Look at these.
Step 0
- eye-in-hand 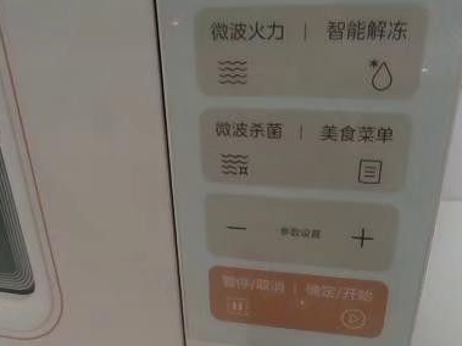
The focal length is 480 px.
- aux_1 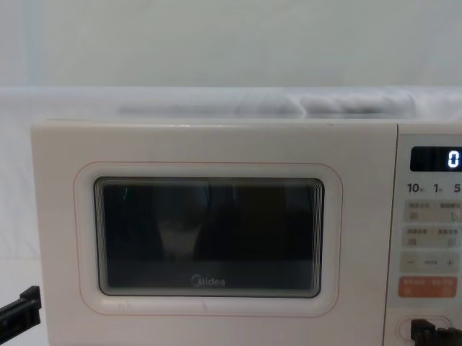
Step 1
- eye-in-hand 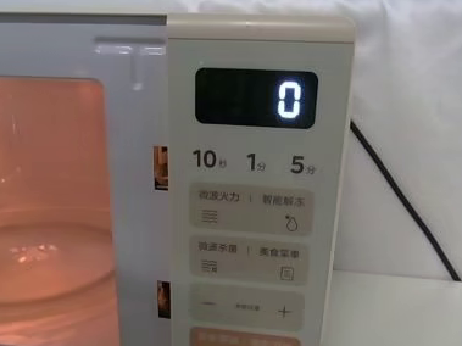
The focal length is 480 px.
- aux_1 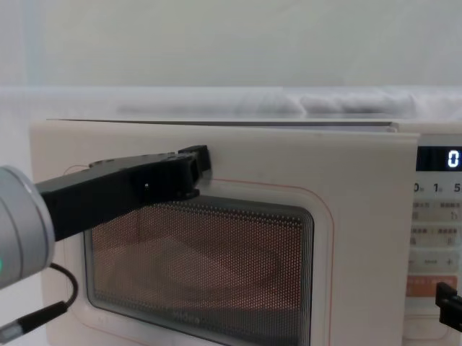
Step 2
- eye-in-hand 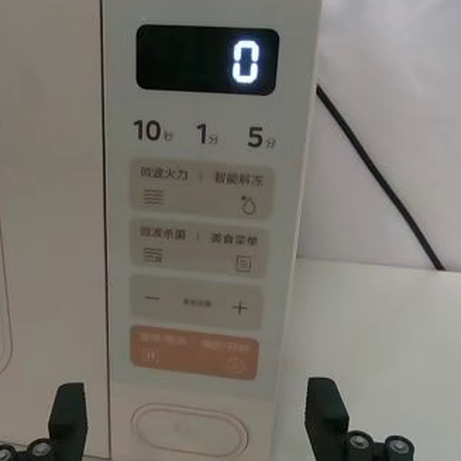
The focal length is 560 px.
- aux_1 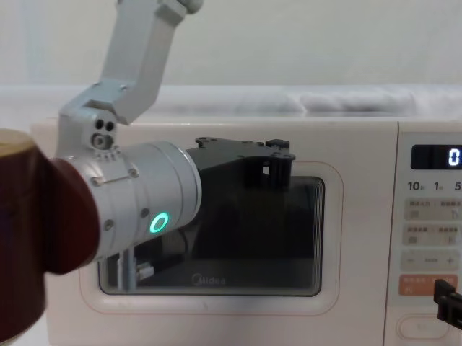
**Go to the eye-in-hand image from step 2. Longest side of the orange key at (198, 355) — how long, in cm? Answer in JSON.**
{"estimate_cm": 5.8}

